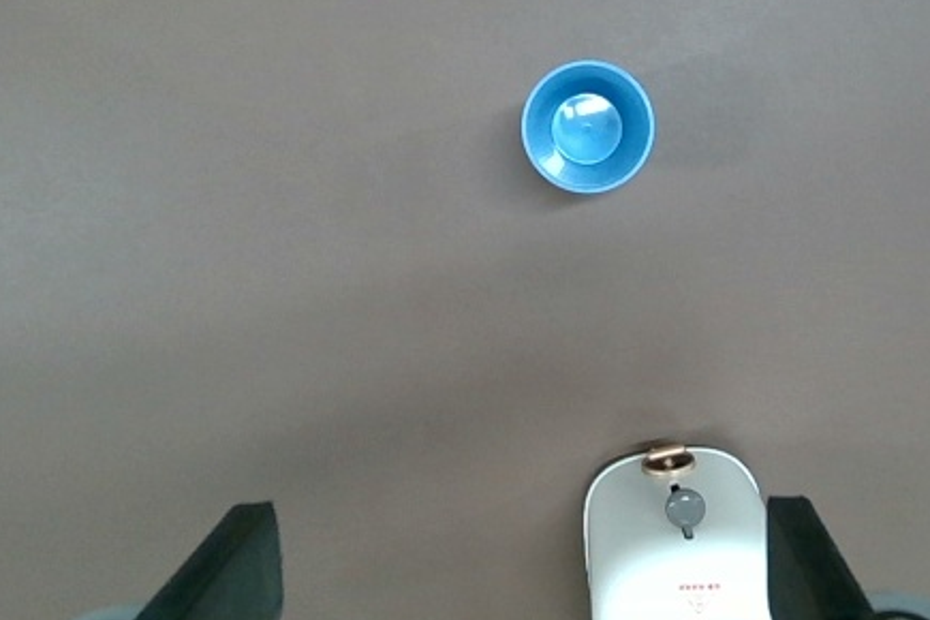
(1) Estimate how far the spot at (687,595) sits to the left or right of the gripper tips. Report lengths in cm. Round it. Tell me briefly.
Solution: 8 cm to the right, roughly.
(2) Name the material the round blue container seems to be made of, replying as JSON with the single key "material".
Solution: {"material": "plastic"}
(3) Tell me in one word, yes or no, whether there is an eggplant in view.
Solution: No
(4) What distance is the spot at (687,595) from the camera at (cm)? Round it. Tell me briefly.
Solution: I'd say 47 cm.
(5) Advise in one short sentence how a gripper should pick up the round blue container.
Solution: Grip it gently by the rim with one finger inside and one outside.
